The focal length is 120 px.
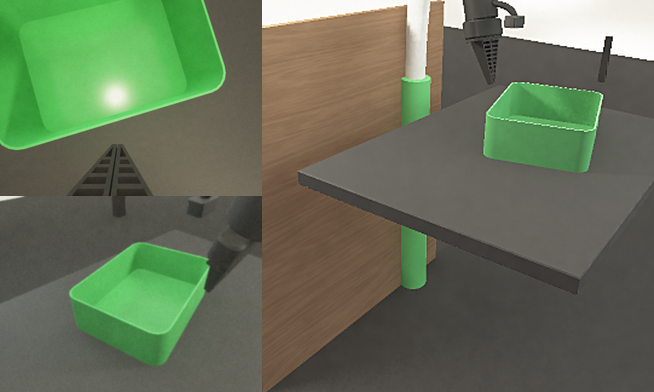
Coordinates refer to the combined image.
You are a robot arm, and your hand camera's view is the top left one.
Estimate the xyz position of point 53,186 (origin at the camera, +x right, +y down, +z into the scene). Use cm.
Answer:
(-13.8, 15.9, 20.9)

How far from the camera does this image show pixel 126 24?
240mm

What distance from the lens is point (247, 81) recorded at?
26.1cm

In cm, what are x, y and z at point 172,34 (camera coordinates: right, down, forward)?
(8.1, -12.4, 24.7)

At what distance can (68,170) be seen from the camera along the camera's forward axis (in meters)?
0.214

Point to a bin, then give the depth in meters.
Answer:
[86, 52], 0.228 meters

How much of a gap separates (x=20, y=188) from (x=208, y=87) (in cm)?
34.9

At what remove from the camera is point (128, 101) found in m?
0.230

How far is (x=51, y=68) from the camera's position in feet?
0.720

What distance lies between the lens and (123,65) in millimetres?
234

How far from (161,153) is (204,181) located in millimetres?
100

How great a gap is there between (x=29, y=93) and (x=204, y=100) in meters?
0.321

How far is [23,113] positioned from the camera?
17.5 cm

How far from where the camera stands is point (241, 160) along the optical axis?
24.9 cm
